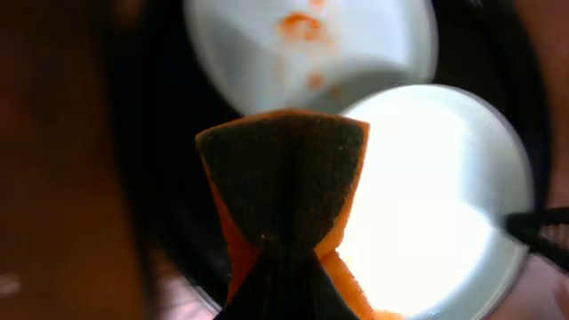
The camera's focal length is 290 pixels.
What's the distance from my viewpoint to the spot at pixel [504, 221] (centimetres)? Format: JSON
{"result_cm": 21.6}
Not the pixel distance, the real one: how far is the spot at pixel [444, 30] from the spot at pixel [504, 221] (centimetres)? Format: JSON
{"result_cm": 17.4}
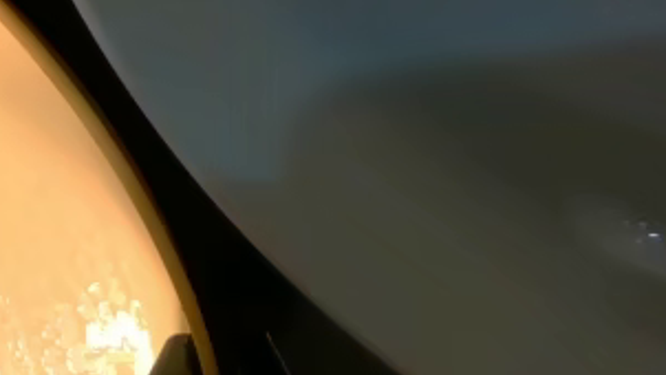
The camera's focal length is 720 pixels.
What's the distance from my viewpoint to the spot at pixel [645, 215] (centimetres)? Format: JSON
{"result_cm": 9.3}
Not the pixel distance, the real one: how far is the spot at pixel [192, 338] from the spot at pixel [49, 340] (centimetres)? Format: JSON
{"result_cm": 2.9}
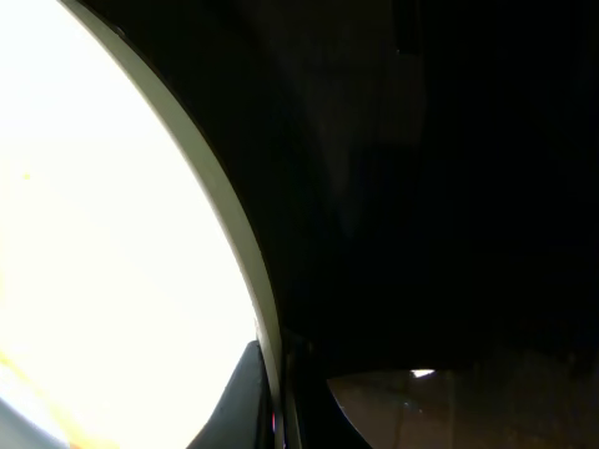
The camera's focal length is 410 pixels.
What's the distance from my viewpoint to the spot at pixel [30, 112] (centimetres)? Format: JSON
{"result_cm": 9.6}
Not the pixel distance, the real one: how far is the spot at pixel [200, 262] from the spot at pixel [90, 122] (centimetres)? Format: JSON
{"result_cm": 4.1}
